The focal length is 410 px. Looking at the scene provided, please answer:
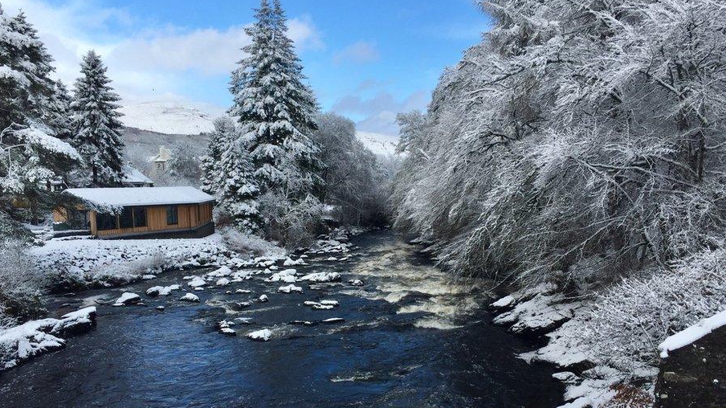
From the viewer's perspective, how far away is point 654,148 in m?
8.62

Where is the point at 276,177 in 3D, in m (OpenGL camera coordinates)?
(-6.47, 2.03, -30.68)

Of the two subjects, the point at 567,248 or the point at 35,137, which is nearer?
the point at 567,248

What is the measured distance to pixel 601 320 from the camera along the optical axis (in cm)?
683

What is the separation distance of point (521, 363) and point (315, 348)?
575 centimetres

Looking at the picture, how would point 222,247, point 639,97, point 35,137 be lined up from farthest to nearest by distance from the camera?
1. point 222,247
2. point 35,137
3. point 639,97

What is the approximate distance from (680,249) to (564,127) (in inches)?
172

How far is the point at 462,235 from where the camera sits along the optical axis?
14.7 metres

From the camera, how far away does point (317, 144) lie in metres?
34.9

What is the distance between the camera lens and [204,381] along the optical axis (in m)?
10.3

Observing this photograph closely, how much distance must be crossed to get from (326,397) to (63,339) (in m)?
9.04

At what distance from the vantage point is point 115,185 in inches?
1427

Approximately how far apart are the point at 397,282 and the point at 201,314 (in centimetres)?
864

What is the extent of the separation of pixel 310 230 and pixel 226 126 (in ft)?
37.8

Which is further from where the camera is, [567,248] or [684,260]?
[567,248]

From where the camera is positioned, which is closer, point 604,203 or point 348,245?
point 604,203

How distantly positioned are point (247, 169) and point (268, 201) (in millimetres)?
2750

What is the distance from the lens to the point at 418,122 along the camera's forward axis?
35.3 meters

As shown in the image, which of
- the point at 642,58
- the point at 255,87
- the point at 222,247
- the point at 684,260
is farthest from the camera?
the point at 255,87

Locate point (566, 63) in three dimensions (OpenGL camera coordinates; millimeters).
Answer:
(5410, 3747, -10732)

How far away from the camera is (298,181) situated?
101ft

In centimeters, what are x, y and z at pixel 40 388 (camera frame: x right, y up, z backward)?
(-768, -439, -985)

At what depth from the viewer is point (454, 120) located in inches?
717
